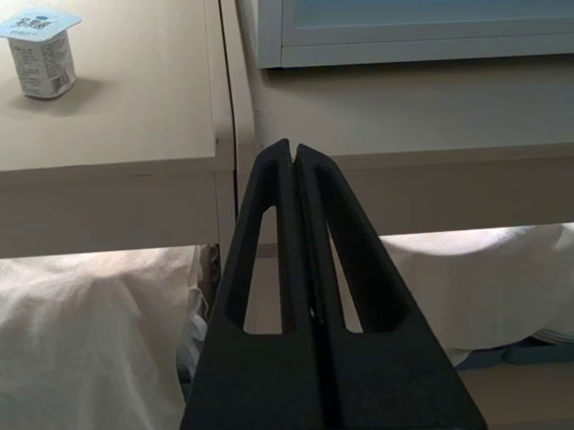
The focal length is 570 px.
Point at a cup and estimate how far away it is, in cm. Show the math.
Position in the image: (38, 53)
Edge pixels: (24, 10), (71, 88)
Size in pixels = √((71 − 24)² + (88 − 10)²) = 91 px
Physical size ≈ 7.9 cm
Depth = focal length × physical size ÷ size in pixels = 570 × 7.9 ÷ 91 = 49.5 cm
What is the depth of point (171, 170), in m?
0.45
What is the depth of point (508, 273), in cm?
74.6
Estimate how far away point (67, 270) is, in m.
0.74
